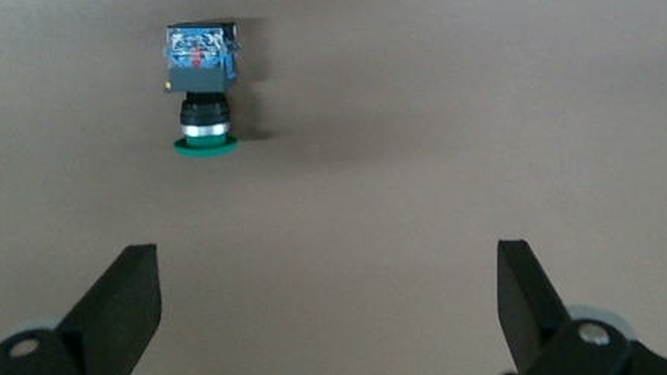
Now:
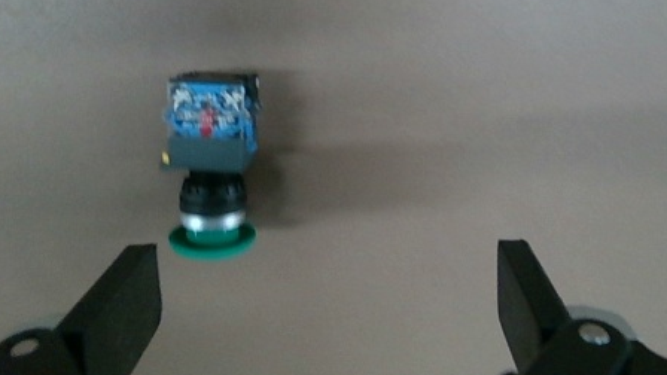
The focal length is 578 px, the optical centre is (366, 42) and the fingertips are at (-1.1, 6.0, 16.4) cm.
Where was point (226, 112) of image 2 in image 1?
[210, 48]
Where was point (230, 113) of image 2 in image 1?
[212, 49]
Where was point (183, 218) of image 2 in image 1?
[183, 129]
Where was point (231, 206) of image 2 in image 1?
[218, 118]
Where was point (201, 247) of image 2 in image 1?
[197, 148]
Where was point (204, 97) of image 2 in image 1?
[193, 38]
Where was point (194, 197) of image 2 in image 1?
[190, 112]
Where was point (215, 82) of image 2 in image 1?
[201, 27]
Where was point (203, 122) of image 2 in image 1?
[193, 56]
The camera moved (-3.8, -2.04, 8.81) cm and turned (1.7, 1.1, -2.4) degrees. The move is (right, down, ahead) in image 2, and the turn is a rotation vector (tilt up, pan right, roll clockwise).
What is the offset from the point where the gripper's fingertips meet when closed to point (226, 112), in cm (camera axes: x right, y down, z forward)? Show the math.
In image 1: (210, 48)
Lens distortion: small
Corrected for the turn = (210, 48) rotated by (-1.7, -1.1, 2.4) degrees = (197, 58)
Parallax in y = 58 − 112 = -54 px
Pixels from centre = 58 − 42 = 16 px
Depth = (focal length × move down − pixels from centre × move ahead) / parallax = (578 × (-2.04) − 16 × 8.81) / (-54) = (-1179.12 − 140.96) / (-54) = -1320.08 / (-54) = 24.4 cm
Right of the camera = (x − centre x) × depth / focal length = (226 − 366) × 24.4 / 578 = -5.9 cm
Down from the camera = (y − centre y) × depth / focal length = (112 − 42) × 24.4 / 578 = 3.0 cm
Offset = (right, down, depth) − fingertips = (-5.9, 3.0, 24.4) − (-1.1, 6.0, 16.4) = (-4.8, -3.0, 8.0) cm
Would closing now pinch that exact spot? no
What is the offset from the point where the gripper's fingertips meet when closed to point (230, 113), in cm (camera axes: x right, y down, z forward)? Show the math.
In image 1: (212, 49)
Lens distortion: small
Corrected for the turn = (212, 49) rotated by (-1.7, -1.1, 2.4) degrees = (199, 60)
Parallax in y = 60 − 113 = -53 px
Pixels from centre = 60 − 42 = 18 px
Depth = (focal length × move down − pixels from centre × move ahead) / parallax = (578 × (-2.04) − 18 × 8.81) / (-53) = (-1179.12 − 158.58) / (-53) = -1337.7 / (-53) = 25.2 cm
Right of the camera = (x − centre x) × depth / focal length = (230 − 366) × 25.2 / 578 = -5.9 cm
Down from the camera = (y − centre y) × depth / focal length = (113 − 42) × 25.2 / 578 = 3.1 cm
Offset = (right, down, depth) − fingertips = (-5.9, 3.1, 25.2) − (-1.1, 6.0, 16.4) = (-4.8, -2.9, 8.8) cm
Would closing now pinch that exact spot? no
